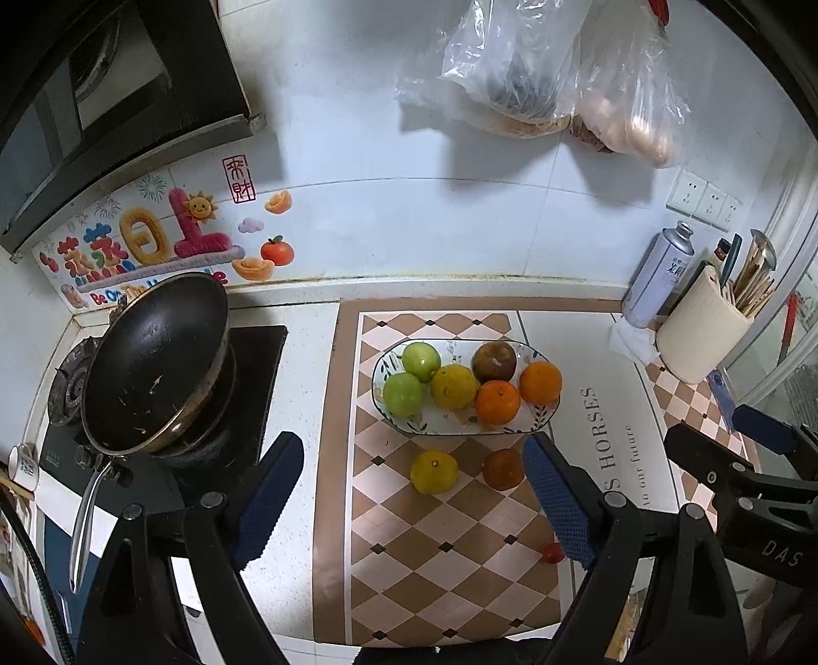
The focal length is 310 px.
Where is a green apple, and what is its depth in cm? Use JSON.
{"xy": [402, 389], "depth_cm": 39.8}
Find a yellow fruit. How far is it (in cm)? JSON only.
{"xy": [433, 472], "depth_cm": 33.6}
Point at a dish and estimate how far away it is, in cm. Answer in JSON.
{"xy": [433, 421], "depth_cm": 42.3}
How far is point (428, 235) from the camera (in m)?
0.484
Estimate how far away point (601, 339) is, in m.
0.522
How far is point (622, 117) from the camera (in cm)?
22.7
